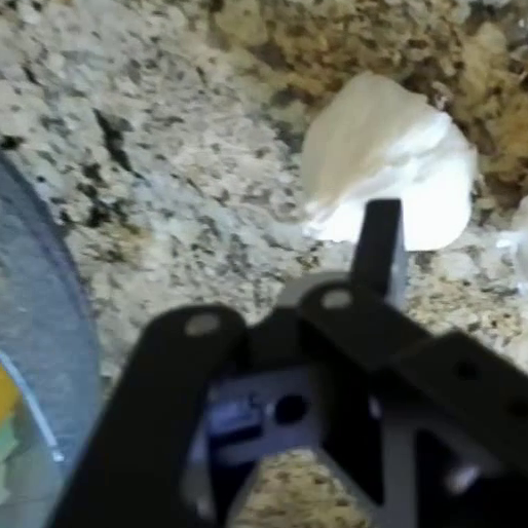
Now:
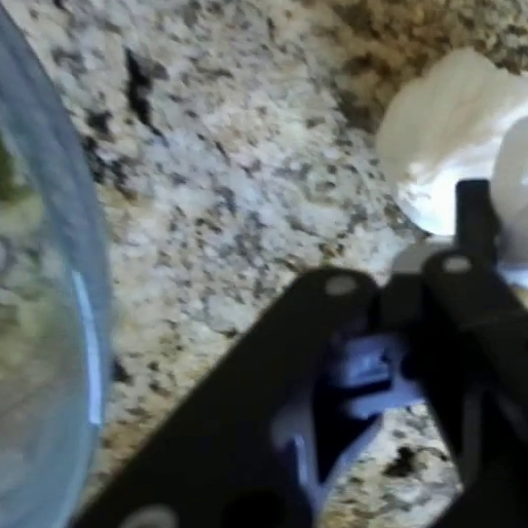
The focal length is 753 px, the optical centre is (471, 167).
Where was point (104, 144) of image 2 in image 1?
[102, 190]
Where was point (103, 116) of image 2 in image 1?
[94, 167]
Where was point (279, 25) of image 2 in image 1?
[208, 71]
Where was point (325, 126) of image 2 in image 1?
[272, 155]
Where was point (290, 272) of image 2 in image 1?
[279, 283]
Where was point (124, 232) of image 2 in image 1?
[139, 261]
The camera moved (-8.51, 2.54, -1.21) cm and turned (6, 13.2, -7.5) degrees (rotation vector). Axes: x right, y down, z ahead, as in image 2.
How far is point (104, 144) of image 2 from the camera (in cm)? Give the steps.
In image 1: (102, 190)
Lens distortion: small
Corrected for the turn = (102, 190) rotated by (-6, -13.2, 7.5) degrees = (-154, 210)
Disparity in x = -154 − 104 = -258 px
Pixels from centre = -154 − 471 = -625 px
Depth = (focal length × move right − pixels from centre × move ahead) / disparity = (753 × (-8.51) − (-625) × (-1.21)) / (-258) = (-6408.03 − 756.25) / (-258) = -7164.28 / (-258) = 27.8 cm
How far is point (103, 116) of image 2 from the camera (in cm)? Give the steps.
In image 1: (94, 167)
Lens distortion: small
Corrected for the turn = (94, 167) rotated by (-6, -13.2, 7.5) degrees = (-159, 183)
Disparity in x = -159 − 103 = -262 px
Pixels from centre = -159 − 471 = -630 px
Depth = (focal length × move right − pixels from centre × move ahead) / disparity = (753 × (-8.51) − (-630) × (-1.21)) / (-262) = (-6408.03 − 762.3) / (-262) = -7170.33 / (-262) = 27.4 cm
